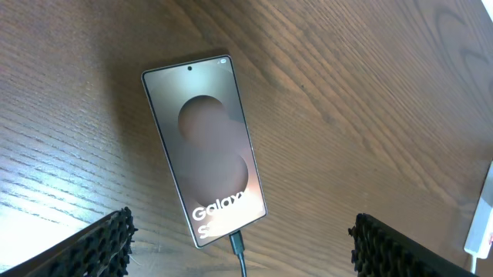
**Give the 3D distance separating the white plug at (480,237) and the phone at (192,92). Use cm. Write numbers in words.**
Sixty-five centimetres

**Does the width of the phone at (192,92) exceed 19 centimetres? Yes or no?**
No

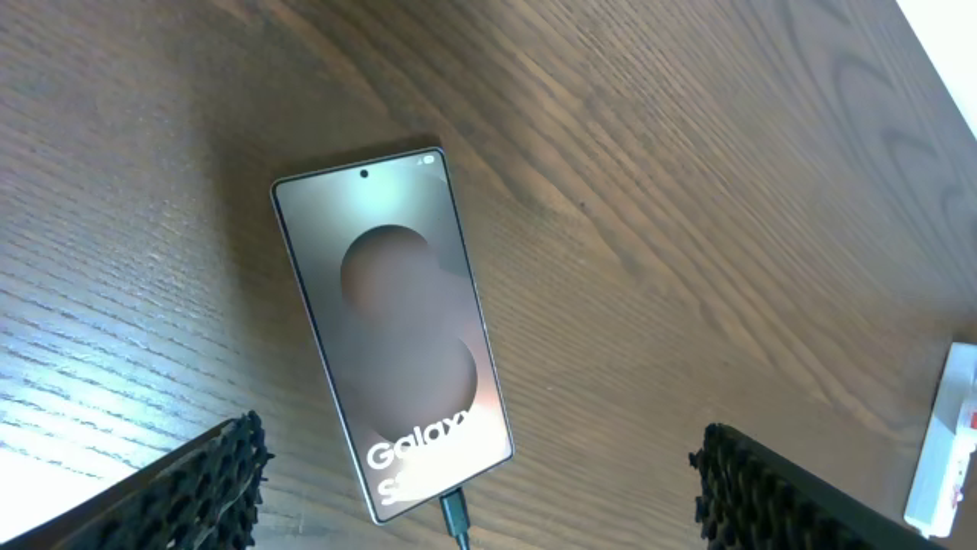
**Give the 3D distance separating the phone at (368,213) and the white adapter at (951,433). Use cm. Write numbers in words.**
Sixty-six centimetres

